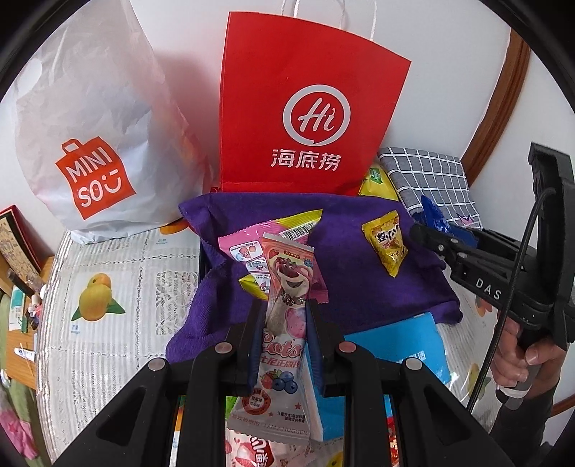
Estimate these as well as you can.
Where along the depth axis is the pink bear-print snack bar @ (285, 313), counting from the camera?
11.0 cm.
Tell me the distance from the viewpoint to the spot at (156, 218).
25.4 cm.
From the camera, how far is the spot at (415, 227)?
16.8 cm.
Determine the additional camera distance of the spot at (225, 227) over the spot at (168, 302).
7.0 cm.
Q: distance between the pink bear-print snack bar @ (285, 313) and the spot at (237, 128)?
21.0 cm.
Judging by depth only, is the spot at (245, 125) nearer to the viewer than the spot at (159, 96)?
No.
